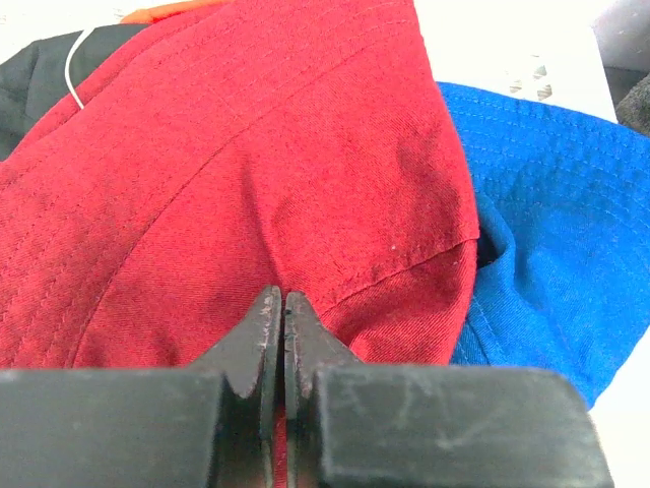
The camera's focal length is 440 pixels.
- Camera distance of the dark red hat located at x=241, y=153? A rough figure will do.
- 147mm, roughly.
- The blue hat located at x=587, y=234 — depth? A rough figure will do.
- That's 171mm.
- Could you estimate how far the spot at pixel x=181, y=83 is from the camera? A rough figure will do.
- Around 147mm.
- Would you say the spot at pixel x=135, y=178 or the spot at pixel x=93, y=388 is farther from the camera?
- It would be the spot at pixel x=135, y=178.
- Is the spot at pixel x=525, y=146 or the spot at pixel x=232, y=148 the nearer one?
- The spot at pixel x=232, y=148 is in front.
- What distance separates the spot at pixel x=335, y=84 from the camera? A rough figure will do.
- Its depth is about 156mm.
- Distance between the dark red hat located at x=241, y=153 and the blue hat located at x=587, y=234 please
A rough figure will do.
- Approximately 131mm.
- Please tell me the depth of the spot at pixel x=394, y=191 as seen from the camera. A rough figure will do.
- The spot at pixel x=394, y=191 sits about 156mm away.
